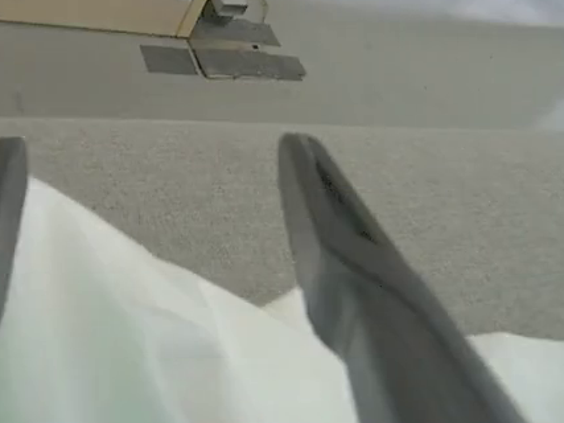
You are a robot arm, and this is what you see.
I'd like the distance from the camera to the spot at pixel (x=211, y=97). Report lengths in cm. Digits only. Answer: 82.9
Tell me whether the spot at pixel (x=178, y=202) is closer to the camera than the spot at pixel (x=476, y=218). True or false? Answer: True
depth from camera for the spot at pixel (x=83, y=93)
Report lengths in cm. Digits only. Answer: 73.2
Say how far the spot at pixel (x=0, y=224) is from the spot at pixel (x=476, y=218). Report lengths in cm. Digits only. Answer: 26.5
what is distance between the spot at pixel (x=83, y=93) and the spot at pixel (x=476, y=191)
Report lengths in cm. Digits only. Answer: 52.5
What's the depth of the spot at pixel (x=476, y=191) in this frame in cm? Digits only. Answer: 33.6
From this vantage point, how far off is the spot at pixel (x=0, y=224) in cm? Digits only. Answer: 8.4
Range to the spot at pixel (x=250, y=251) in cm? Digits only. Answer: 23.9
